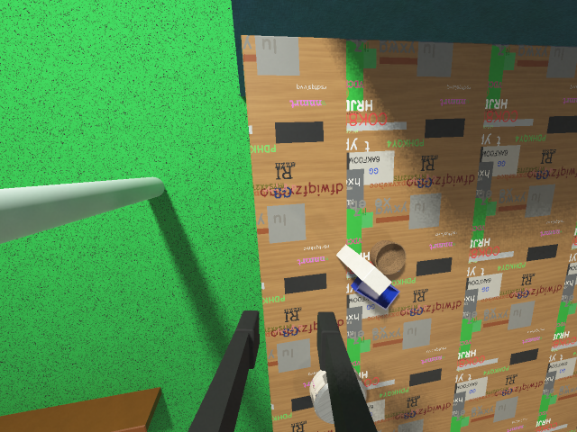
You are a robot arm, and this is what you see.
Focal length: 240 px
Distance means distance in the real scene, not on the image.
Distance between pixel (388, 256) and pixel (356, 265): 9.2 centimeters
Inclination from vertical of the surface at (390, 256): 89 deg
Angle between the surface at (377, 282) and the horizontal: 0 deg
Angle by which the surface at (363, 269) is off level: 89 deg
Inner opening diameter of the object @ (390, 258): 4.6 centimeters
